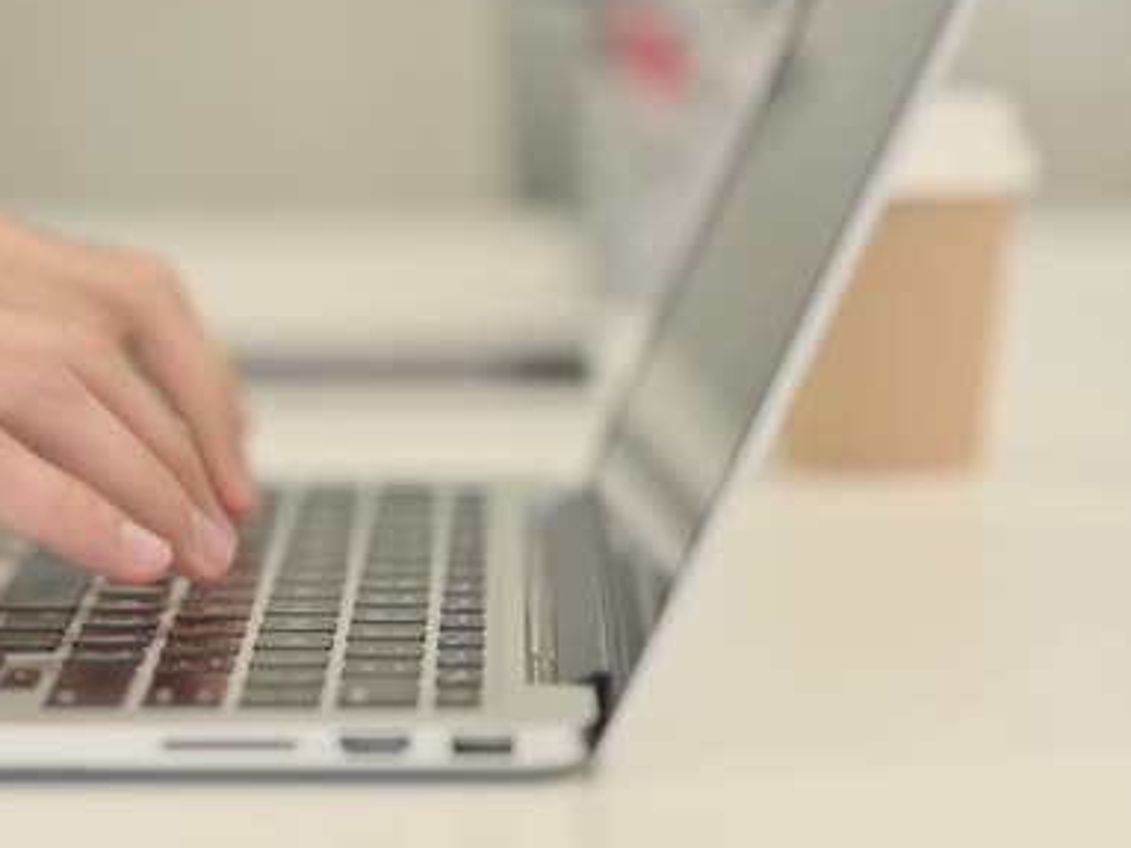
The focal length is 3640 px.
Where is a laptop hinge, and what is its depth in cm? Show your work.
Pixel: (580, 604)
Edges: (568, 494), (595, 743)
Apparent size = √((595 − 568)² + (743 − 494)²) = 250 px
Real size ≈ 5.3 cm
Distance = focal length × real size ÷ apparent size = 3640 × 5.3 ÷ 250 = 77.2 cm
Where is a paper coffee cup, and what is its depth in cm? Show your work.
Pixel: (922, 302)
Edges: (863, 468), (993, 96)
Apparent size = √((993 − 863)² + (468 − 96)²) = 394 px
Real size ≈ 9.9 cm
Distance = focal length × real size ÷ apparent size = 3640 × 9.9 ÷ 394 = 91.5 cm
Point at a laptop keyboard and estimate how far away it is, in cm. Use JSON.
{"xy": [261, 621], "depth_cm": 75.7}
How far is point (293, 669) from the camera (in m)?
0.723
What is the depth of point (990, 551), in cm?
86.4
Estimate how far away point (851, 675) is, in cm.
76.8
